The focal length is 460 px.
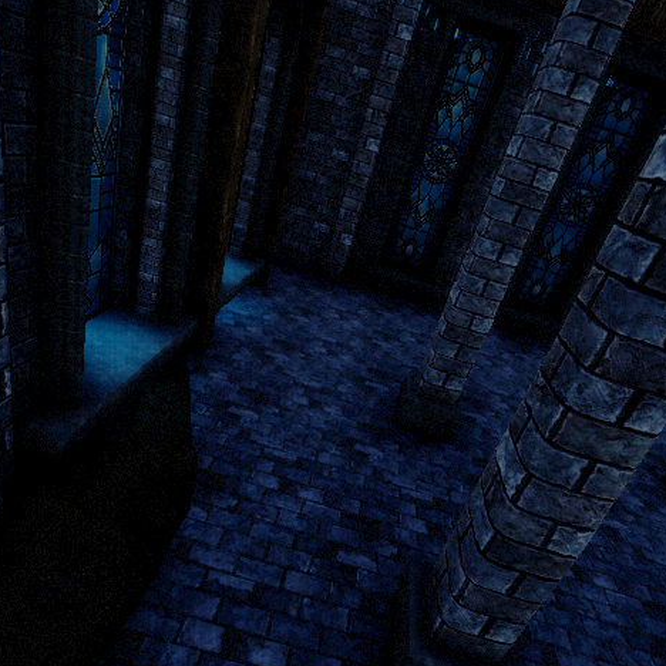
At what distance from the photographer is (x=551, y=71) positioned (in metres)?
4.12

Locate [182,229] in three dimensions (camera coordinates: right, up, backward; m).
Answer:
(-1.55, 1.07, -4.84)

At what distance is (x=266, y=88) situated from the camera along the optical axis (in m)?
6.83

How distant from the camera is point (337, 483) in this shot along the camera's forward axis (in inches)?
182

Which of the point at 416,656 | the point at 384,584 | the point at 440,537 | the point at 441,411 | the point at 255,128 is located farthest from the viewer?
the point at 255,128

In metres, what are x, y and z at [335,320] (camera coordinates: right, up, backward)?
(0.06, 0.21, -8.28)

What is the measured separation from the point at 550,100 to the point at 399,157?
5.29 meters

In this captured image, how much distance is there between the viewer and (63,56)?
2.68m

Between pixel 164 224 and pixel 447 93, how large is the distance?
6747mm

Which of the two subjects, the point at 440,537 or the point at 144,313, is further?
the point at 144,313

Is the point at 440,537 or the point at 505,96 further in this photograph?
the point at 505,96

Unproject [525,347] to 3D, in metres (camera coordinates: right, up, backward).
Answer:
(4.22, -0.33, -9.70)

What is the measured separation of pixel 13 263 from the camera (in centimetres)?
301

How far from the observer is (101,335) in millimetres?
4689

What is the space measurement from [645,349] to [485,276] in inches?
122

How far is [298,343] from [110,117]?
3.89 metres

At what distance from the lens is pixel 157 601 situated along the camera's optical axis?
3.18m

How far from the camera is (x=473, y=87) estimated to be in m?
8.76

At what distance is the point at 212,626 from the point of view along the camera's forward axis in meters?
3.11

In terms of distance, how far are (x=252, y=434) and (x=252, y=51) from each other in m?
3.94

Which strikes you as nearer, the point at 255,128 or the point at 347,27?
the point at 255,128

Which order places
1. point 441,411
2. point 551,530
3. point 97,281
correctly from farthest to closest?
point 441,411 > point 97,281 > point 551,530

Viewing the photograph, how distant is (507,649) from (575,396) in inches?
71.1
